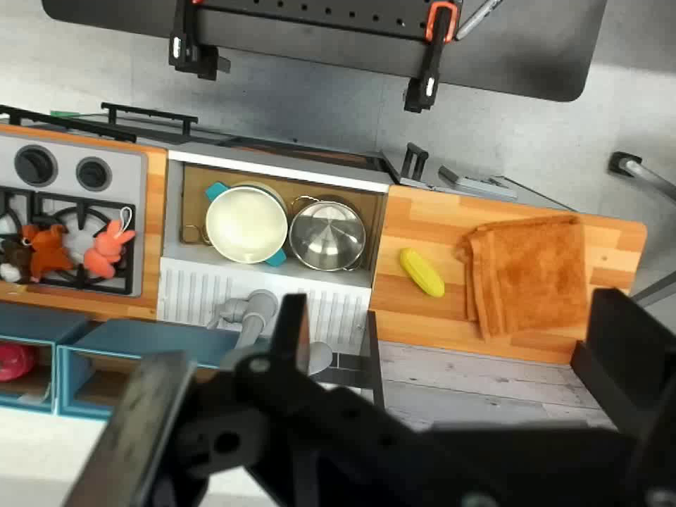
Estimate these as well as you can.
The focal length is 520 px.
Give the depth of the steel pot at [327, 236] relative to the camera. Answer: The steel pot at [327, 236] lies at roughly 0.84 m from the camera.
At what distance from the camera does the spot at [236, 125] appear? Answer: The camera depth at the spot at [236, 125] is 1.31 m.
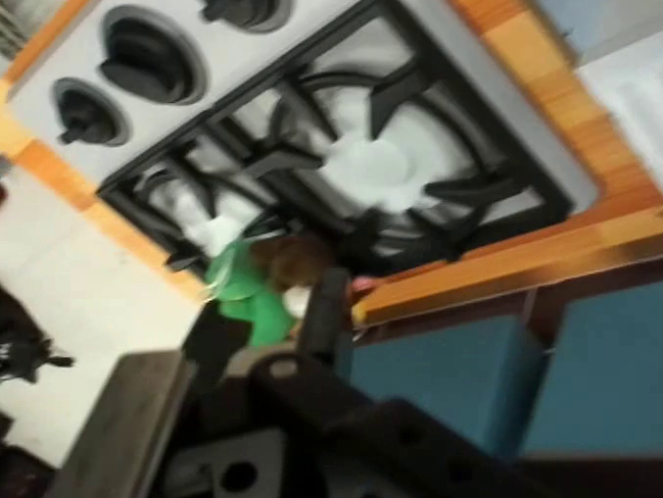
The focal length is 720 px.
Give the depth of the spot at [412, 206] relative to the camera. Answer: The spot at [412, 206] lies at roughly 0.37 m from the camera.
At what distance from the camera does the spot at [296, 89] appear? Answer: The camera depth at the spot at [296, 89] is 0.34 m.
